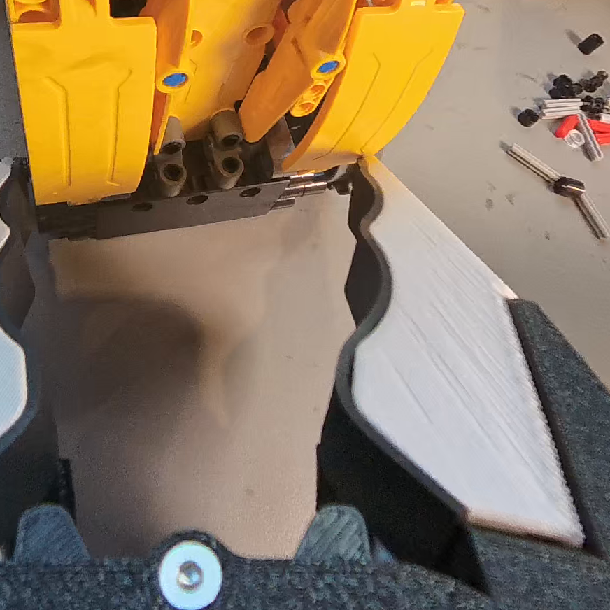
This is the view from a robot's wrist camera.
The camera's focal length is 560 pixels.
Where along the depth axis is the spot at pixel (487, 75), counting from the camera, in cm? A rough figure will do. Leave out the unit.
26
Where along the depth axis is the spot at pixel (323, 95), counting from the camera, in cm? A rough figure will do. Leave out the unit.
12
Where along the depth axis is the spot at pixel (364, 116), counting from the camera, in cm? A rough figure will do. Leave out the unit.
13
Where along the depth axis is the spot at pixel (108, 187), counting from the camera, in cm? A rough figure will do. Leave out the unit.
12
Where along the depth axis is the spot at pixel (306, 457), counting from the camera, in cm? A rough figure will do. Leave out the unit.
17
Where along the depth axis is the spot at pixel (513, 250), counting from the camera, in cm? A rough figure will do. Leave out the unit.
23
